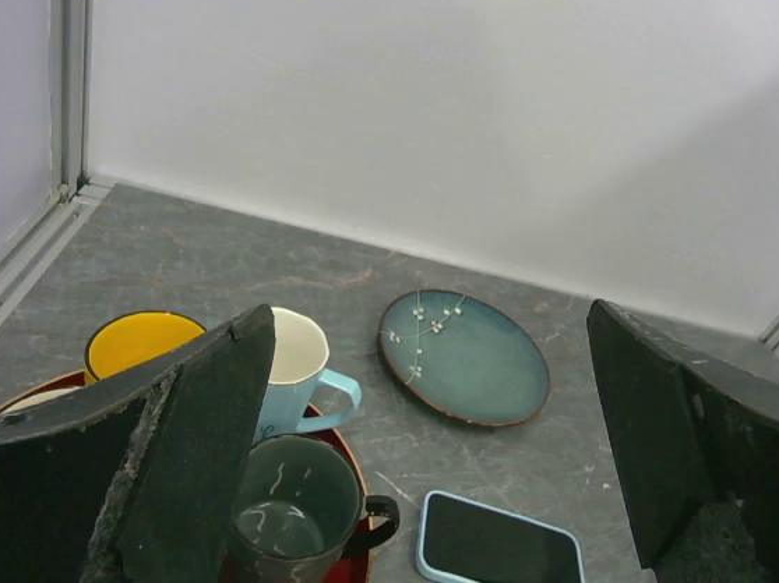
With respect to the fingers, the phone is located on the right.
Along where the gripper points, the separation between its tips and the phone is 2.3 centimetres.
